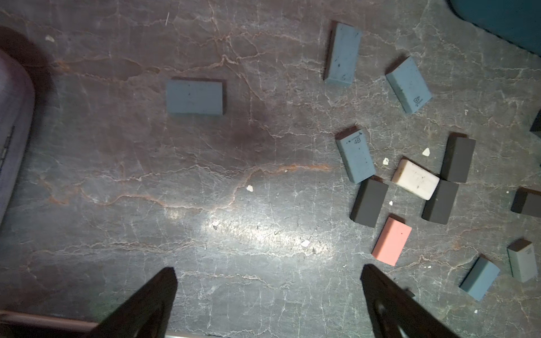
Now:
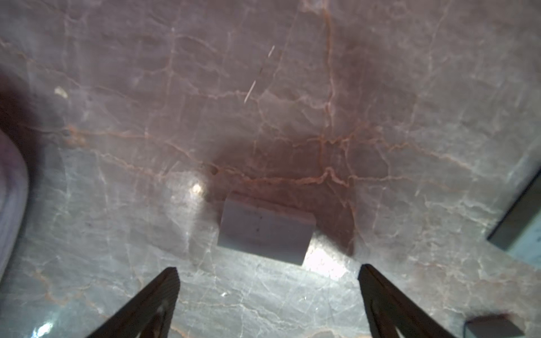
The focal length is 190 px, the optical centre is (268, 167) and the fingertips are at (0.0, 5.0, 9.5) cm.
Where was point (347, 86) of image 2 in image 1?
[219, 7]
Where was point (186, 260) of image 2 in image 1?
[152, 139]
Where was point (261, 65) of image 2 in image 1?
[170, 3]
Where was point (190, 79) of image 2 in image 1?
[131, 17]
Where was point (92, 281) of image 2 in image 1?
[86, 175]
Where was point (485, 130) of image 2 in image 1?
[296, 18]
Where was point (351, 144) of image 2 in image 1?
[232, 38]
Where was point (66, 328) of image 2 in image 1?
[70, 224]
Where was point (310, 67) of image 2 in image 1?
[196, 0]
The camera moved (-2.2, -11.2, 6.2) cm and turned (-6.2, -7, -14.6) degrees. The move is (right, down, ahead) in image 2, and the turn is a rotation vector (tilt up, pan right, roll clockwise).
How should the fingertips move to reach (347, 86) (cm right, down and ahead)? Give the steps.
Same point in image 1: (219, 7)
Lens distortion: small, but non-square pixels can throw off triangulation
Depth ≈ 8.4 cm
Right of the camera ≈ 3.5 cm
Down from the camera ≈ -3.3 cm
From the fingertips = (right, down, depth) - fingertips = (3.5, -3.3, 8.4) - (0.0, 5.0, 9.5) = (3.5, -8.3, -1.1) cm
Is that point where the fingertips would close? no
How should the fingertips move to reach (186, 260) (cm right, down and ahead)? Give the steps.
Same point in image 1: (152, 139)
Lens distortion: small
Corrected for the turn = (152, 139) rotated by (6.2, 7, 14.6) degrees = (191, 95)
Disparity in y = 95 - 260 = -165 px
Pixels from centre = 95 - 167 = -72 px
Depth = (focal length · move down - pixels from centre · move ahead) / disparity = (190 · (-11.2) - (-72) · 6.2) / (-165) = (-2128 - (-446.4)) / (-165) = -1681.6 / (-165) = 10.2 cm
Right of the camera ≈ -4.4 cm
Down from the camera ≈ 4.6 cm
From the fingertips = (right, down, depth) - fingertips = (-4.4, 4.6, 10.2) - (0.0, 5.0, 9.5) = (-4.4, -0.4, 0.7) cm
Is that point where the fingertips would close? maybe
